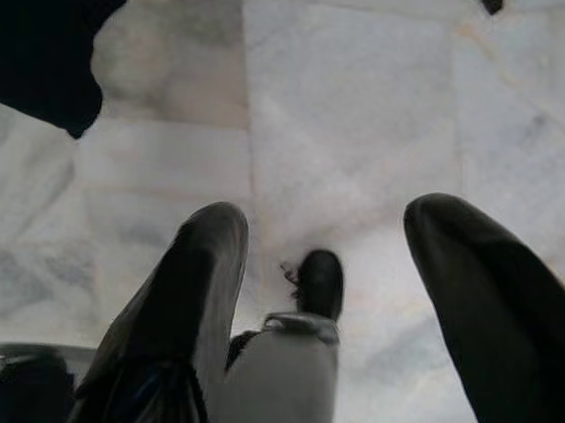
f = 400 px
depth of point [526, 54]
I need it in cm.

Somewhere near 61.4 cm.

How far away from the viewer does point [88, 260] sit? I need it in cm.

I'd estimate 66.7 cm.

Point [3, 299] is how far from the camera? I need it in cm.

It's roughly 68.6 cm from the lens.

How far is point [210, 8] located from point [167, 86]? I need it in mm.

147 mm

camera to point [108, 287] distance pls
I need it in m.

About 0.665 m from the camera.

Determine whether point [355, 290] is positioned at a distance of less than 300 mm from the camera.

no

